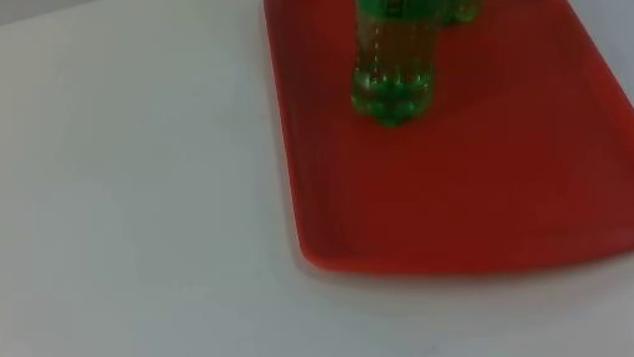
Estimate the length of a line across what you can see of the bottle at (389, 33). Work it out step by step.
Real size ~ 5.5 cm
Endpoints: (356, 32), (435, 35)
Size in pixels = sqrt((435 - 356)**2 + (35 - 32)**2) = 79 px
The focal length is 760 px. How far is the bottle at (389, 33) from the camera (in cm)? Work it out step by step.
Distance from the camera = focal length * real size / size in pixels = 760 * 5.5 / 79 = 52.9 cm
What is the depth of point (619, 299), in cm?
47.2
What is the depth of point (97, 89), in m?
0.64
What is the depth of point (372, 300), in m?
0.48
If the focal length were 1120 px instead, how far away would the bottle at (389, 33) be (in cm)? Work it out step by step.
Distance from the camera = focal length * real size / size in pixels = 1120 * 5.5 / 79 = 78.0 cm
